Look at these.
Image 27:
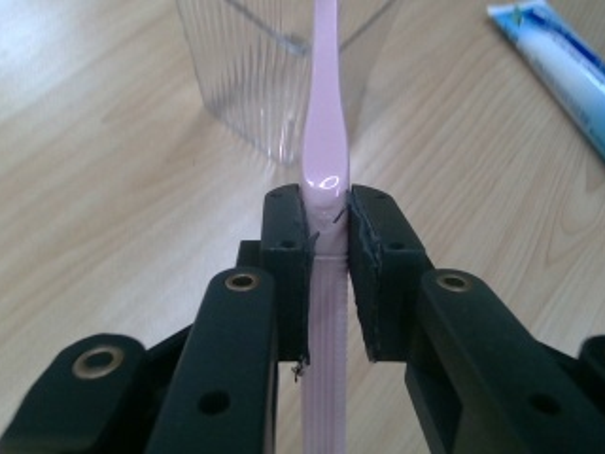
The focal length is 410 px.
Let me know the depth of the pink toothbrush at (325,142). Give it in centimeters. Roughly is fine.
Approximately 10 centimetres

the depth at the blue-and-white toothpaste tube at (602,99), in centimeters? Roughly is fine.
Approximately 29 centimetres

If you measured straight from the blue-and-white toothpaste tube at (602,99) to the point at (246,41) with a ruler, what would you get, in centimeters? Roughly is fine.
Approximately 26 centimetres

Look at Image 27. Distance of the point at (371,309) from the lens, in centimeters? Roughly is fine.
Approximately 8 centimetres

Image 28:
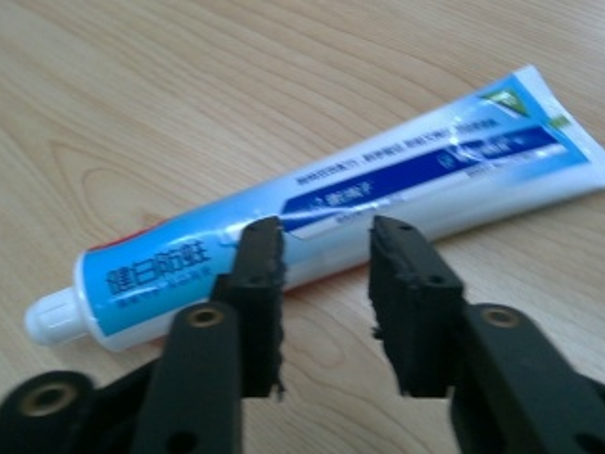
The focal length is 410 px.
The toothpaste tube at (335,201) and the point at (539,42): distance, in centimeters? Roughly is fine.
Approximately 13 centimetres

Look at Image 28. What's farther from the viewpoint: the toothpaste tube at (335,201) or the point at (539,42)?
The point at (539,42)

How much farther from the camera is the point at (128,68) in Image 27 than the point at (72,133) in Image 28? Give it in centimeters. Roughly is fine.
9 centimetres

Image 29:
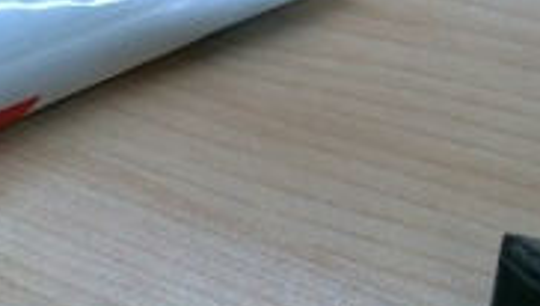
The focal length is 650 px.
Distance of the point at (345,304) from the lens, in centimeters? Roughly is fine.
Approximately 12 centimetres

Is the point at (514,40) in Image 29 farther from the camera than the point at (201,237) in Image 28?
Yes

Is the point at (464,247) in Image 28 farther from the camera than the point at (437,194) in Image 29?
Yes

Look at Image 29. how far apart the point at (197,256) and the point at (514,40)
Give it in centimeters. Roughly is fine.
Approximately 9 centimetres

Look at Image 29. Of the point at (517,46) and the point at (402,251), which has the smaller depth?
The point at (402,251)

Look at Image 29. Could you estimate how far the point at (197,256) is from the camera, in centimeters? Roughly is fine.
Approximately 12 centimetres

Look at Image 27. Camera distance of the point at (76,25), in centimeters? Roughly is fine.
Approximately 31 centimetres

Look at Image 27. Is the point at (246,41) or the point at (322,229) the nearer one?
The point at (322,229)

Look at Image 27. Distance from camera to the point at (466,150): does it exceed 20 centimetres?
Yes

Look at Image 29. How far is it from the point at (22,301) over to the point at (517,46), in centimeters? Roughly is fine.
Approximately 12 centimetres

